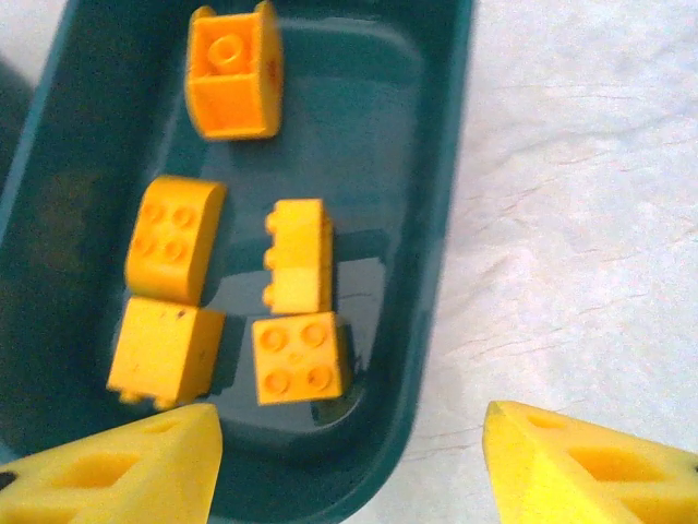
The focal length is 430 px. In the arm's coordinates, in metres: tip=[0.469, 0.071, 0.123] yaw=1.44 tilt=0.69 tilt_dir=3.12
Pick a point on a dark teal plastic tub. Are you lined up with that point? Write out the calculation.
Dark teal plastic tub: at (366, 142)
Where the gripper would land if it went straight down: (371, 393)
Gap right in the picture ≈ 0.001 m
Gap up in the picture ≈ 0.121 m
Picture right, in the arm's axes = (cos(yaw), sin(yaw)) = (cos(1.44), sin(1.44)) = (0.130, 0.991)
Picture up, in the arm's axes = (-sin(yaw), cos(yaw)) = (-0.991, 0.130)
Move = gap right × picture right + gap up × picture up = 0.001 × (0.130, 0.991) + 0.121 × (-0.991, 0.130) = (-0.120, 0.017) m
New position = tip + move = (0.469, 0.071) + (-0.120, 0.017) = (0.349, 0.088) m
Distance to move = √((-0.120)² + 0.017²) = 0.121 m
Lined up (within 0.02 m)? 0.121 ≥ 0.02, so no
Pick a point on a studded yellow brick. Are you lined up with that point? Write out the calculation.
Studded yellow brick: at (172, 237)
Where the gripper would land if it went straight down: (371, 393)
Gap right in the picture ≈ -0.087 m
Gap up in the picture ≈ 0.069 m
Picture right, in the arm's axes = (cos(yaw), sin(yaw)) = (cos(1.44), sin(1.44)) = (0.130, 0.991)
Picture up, in the arm's axes = (-sin(yaw), cos(yaw)) = (-0.991, 0.130)
Move = gap right × picture right + gap up × picture up = -0.087 × (0.130, 0.991) + 0.069 × (-0.991, 0.130) = (-0.080, -0.077) m
New position = tip + move = (0.469, 0.071) + (-0.080, -0.077) = (0.389, -0.006) m
Distance to move = √((-0.080)² + (-0.077)²) = 0.111 m
Lined up (within 0.02 m)? 0.111 ≥ 0.02, so no
